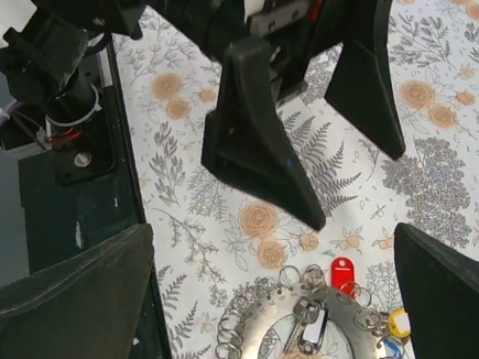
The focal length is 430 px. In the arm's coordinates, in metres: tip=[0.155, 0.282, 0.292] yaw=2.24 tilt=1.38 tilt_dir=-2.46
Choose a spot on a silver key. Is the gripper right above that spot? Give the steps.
Silver key: at (305, 311)
Where the gripper would land: (296, 347)
Gap right in the image ≈ 0.010 m
Gap up in the image ≈ 0.030 m
Image right, in the arm's axes = (cos(yaw), sin(yaw)) = (cos(2.24), sin(2.24)) = (-0.620, 0.784)
Image up, in the arm's axes = (-sin(yaw), cos(yaw)) = (-0.784, -0.620)
Move = gap right · image right + gap up · image up = 0.010 · (-0.620, 0.784) + 0.030 · (-0.784, -0.620) = (-0.030, -0.011) m
New position = tip + move = (0.155, 0.282) + (-0.030, -0.011) = (0.125, 0.271) m
Distance to move = √((-0.030)² + (-0.011)²) = 0.032 m
Lined up (within 0.02 m)? 0.032 ≥ 0.02, so no
